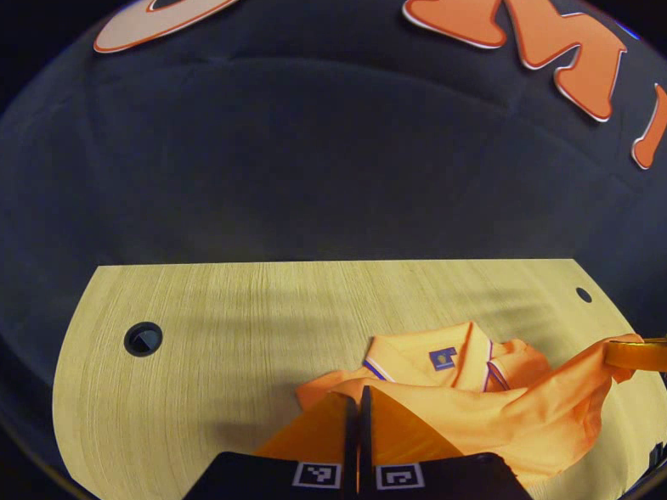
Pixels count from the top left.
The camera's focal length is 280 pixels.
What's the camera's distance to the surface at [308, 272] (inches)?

16.7in

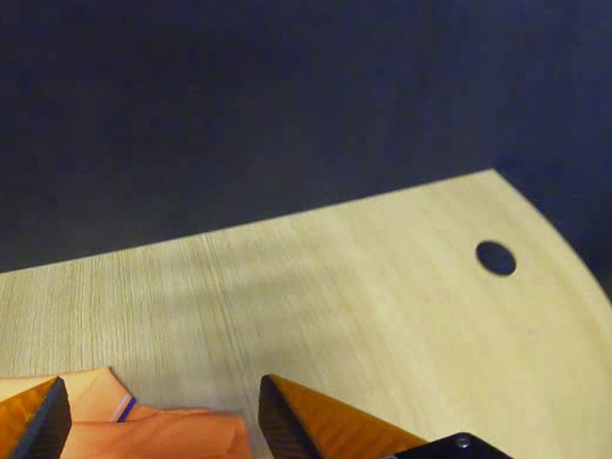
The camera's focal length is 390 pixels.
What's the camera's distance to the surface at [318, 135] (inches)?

12.5in

